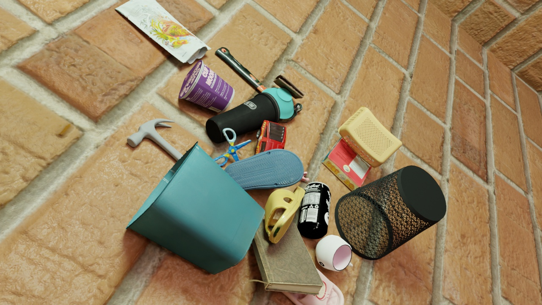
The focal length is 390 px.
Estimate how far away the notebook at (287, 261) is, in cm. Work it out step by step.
Opposite edges: (293, 219), (294, 292)
Physical size across the line of sight ≈ 17.5 cm
Apparent size = √((294 − 293)² + (292 − 219)²) = 73 px
Distance = focal length × physical size ÷ apparent size = 390 × 17.5 ÷ 73 = 93.5 cm
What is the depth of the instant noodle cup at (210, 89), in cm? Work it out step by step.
Opposite edges: (185, 77), (232, 100)
Physical size across the line of sight ≈ 14.8 cm
Apparent size = √((232 − 185)² + (100 − 77)²) = 52 px
Distance = focal length × physical size ÷ apparent size = 390 × 14.8 ÷ 52 = 111.0 cm
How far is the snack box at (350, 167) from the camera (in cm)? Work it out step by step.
Opposite edges: (331, 149), (363, 181)
Physical size across the line of sight ≈ 15.1 cm
Apparent size = √((363 − 331)² + (181 − 149)²) = 45 px
Distance = focal length × physical size ÷ apparent size = 390 × 15.1 ÷ 45 = 130.9 cm
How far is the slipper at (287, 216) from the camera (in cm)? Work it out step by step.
Opposite edges: (299, 186), (271, 242)
Physical size across the line of sight ≈ 15.8 cm
Apparent size = √((299 − 271)² + (242 − 186)²) = 63 px
Distance = focal length × physical size ÷ apparent size = 390 × 15.8 ÷ 63 = 97.8 cm
